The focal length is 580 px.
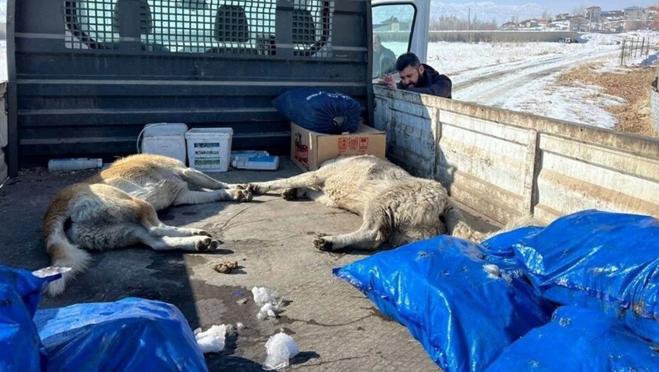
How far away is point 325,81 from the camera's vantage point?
779cm

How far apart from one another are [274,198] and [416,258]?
9.21ft

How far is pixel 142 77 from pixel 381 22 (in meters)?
4.47

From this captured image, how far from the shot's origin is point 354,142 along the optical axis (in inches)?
263

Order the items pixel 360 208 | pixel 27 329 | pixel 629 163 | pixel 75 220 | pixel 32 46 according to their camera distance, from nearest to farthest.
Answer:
pixel 27 329 < pixel 629 163 < pixel 75 220 < pixel 360 208 < pixel 32 46

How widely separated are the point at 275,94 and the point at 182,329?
539cm

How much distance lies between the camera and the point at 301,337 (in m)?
3.19

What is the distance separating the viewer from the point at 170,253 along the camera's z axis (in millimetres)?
4461

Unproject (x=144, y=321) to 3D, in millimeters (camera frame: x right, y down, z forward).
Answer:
(-723, 528, 2277)

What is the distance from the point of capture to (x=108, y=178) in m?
5.29

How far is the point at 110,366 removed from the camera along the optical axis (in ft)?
6.97

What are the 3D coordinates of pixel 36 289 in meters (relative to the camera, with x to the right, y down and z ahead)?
(-1.13, 0.40, 2.25)

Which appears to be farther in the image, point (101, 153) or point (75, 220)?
point (101, 153)

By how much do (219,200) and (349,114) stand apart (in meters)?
1.96

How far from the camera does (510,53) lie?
164 feet

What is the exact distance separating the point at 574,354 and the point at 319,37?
6.04m

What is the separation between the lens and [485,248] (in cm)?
367

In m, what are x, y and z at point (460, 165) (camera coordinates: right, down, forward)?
(1.30, -0.21, 5.75)

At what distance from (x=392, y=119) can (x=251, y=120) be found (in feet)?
5.95

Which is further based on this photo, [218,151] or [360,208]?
[218,151]

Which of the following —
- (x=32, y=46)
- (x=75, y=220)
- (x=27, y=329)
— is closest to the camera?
(x=27, y=329)

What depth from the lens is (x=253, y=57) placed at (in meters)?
7.39
